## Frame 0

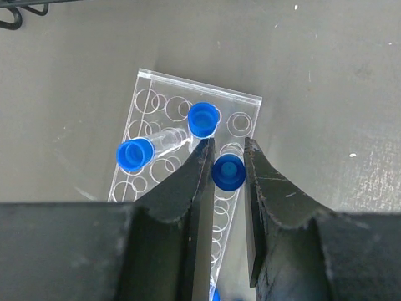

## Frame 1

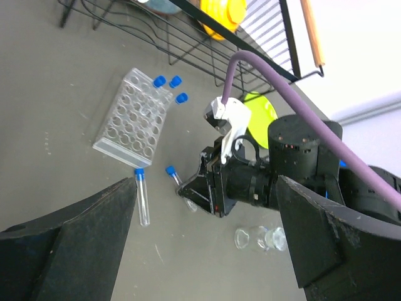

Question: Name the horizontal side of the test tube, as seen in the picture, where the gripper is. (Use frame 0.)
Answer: right

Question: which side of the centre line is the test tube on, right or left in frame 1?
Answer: left

